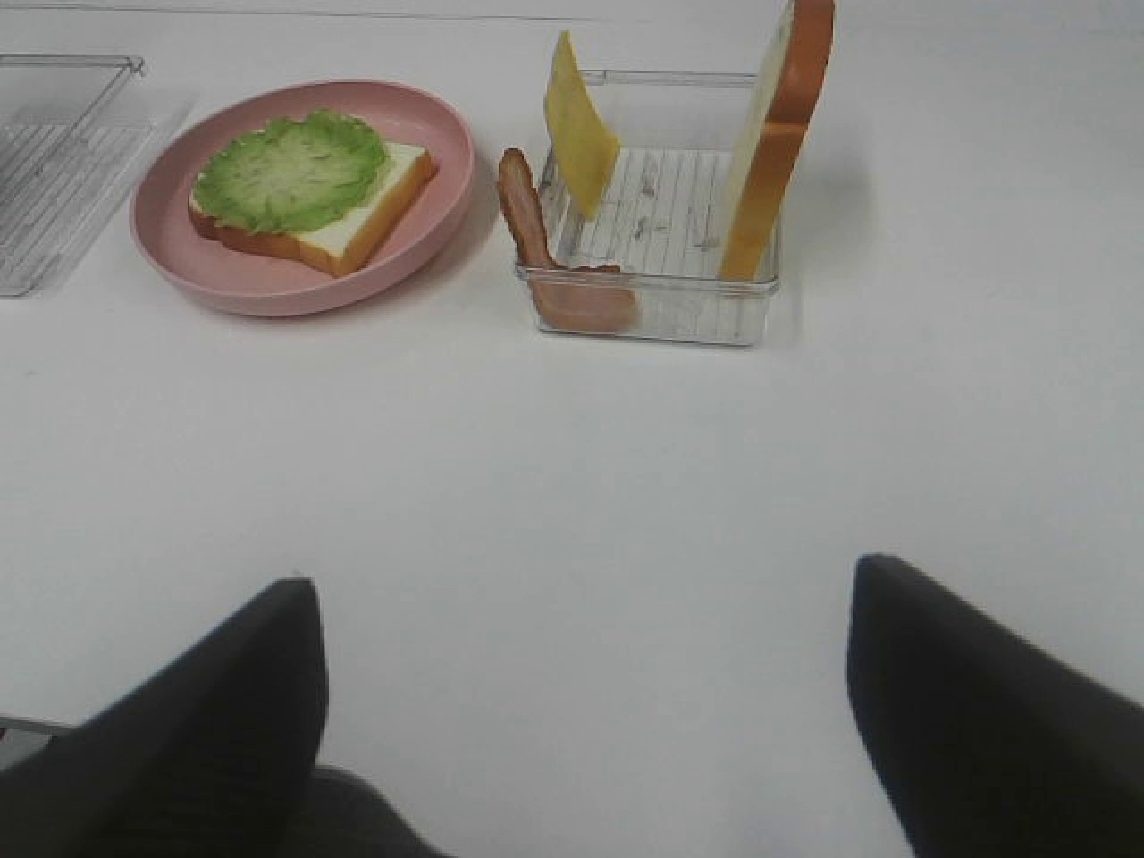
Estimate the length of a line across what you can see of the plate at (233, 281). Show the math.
Actual size ≈ 19.9 cm
Edge pixels: (135, 237), (473, 161)
Apparent size = √((473 - 135)² + (237 - 161)²) = 346 px
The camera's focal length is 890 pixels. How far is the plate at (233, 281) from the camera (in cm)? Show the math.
Depth = focal length × actual size / apparent size = 890 × 19.9 / 346 = 51.2 cm
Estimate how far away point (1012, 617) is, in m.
0.36
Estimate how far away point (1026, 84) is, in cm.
60.1
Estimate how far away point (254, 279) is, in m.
0.52
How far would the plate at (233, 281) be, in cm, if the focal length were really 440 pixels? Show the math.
Depth = focal length × actual size / apparent size = 440 × 19.9 / 346 = 25.3 cm
